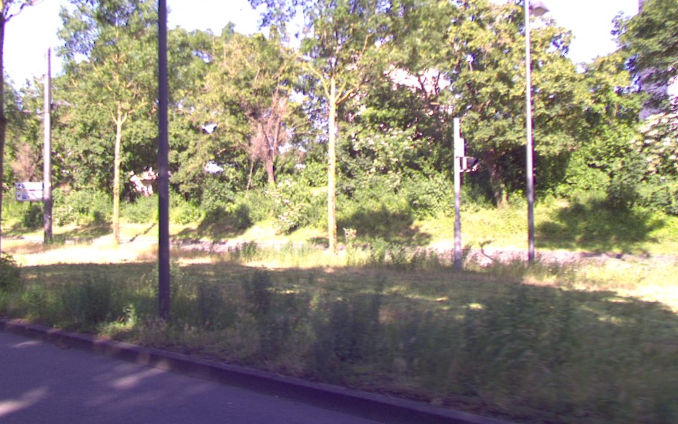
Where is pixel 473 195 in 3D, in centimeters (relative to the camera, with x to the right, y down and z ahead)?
(556, -67, 2765)

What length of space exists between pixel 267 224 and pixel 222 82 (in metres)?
10.9

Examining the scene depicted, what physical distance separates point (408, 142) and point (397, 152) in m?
1.05

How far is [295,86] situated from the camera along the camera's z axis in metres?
33.9

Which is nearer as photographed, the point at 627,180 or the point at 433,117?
the point at 627,180

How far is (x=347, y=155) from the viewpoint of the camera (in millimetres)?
31560

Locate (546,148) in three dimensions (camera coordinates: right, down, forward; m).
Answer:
(7.29, -2.18, 23.67)

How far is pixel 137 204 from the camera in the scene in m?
40.2

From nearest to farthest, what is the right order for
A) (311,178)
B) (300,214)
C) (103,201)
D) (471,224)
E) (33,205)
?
(471,224), (300,214), (311,178), (103,201), (33,205)

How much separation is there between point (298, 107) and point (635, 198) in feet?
55.7

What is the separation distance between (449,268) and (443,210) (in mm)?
13579

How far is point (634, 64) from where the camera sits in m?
30.2

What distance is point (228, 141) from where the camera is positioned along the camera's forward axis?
37008 millimetres

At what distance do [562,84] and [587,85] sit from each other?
8.16ft

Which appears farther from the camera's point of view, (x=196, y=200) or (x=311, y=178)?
(x=196, y=200)

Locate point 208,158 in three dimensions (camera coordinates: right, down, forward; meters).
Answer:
(-7.20, -2.85, 34.79)

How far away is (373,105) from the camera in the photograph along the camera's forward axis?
34.8 meters

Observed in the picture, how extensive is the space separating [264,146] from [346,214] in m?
7.07

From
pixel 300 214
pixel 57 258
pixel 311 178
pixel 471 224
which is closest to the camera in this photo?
pixel 57 258

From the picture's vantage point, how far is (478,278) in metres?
13.1

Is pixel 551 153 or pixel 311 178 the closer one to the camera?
pixel 551 153

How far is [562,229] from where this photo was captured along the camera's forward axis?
79.1 ft

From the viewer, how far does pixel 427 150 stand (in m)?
30.8
